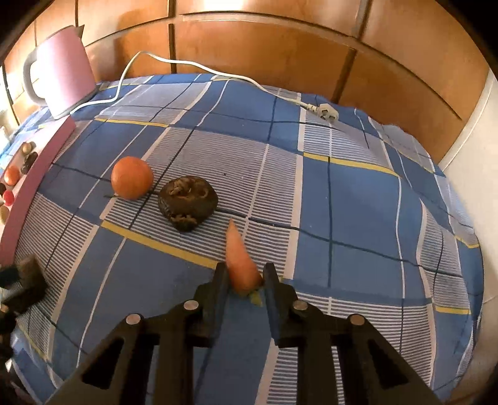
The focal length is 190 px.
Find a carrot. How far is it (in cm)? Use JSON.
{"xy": [240, 259], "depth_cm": 12.6}
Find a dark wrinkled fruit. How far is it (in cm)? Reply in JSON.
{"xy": [187, 202], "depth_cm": 13.4}
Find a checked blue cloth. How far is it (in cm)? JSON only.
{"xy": [358, 202], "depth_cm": 18.3}
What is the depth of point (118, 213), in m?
0.147
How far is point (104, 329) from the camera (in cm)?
9.3
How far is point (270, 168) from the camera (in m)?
0.194
